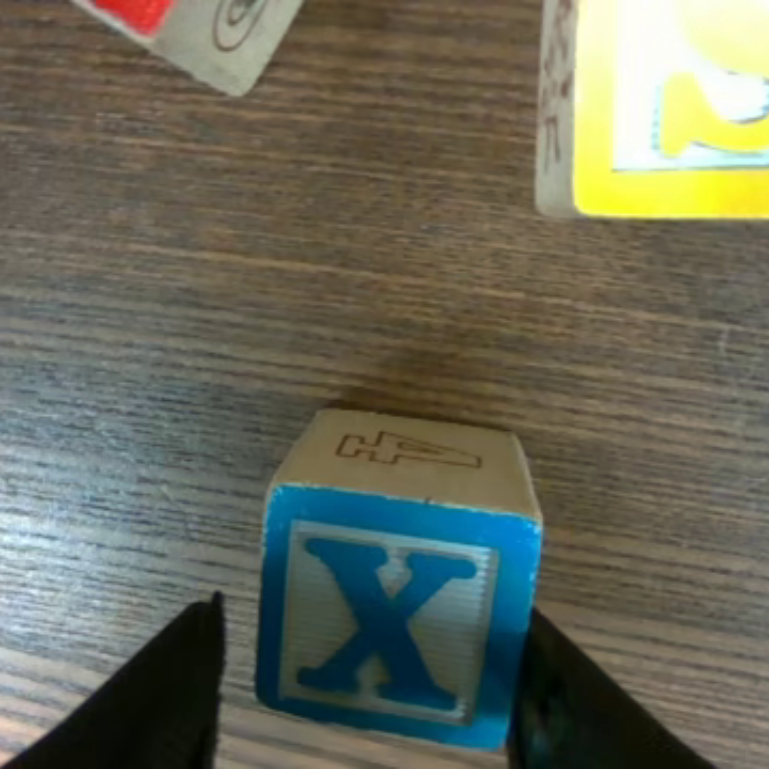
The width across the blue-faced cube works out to 31 mm.
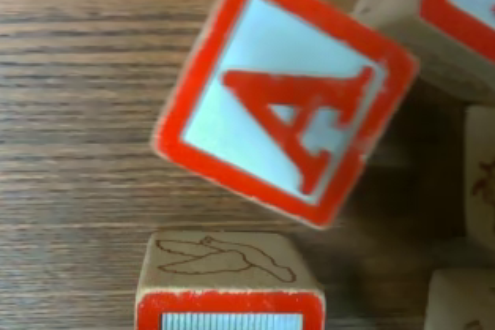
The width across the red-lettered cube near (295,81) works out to 29 mm.
